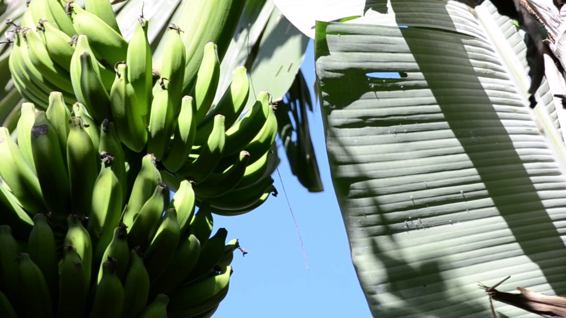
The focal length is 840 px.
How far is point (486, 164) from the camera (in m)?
1.247
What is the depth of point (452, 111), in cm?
124.4
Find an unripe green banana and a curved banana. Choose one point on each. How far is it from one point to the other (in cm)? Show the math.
Unripe green banana: at (105, 207), depth ≈ 99.1 cm
Curved banana: at (50, 168), depth ≈ 99.9 cm
Offset in the image plane ≈ 8.1 cm
Depth offset = 99.9 - 99.1 = 0.8 cm
Total distance = √(offset in the image plane² + depth offset²) = √(8.1² + 0.8²) = 8.1 cm
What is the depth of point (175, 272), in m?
1.035
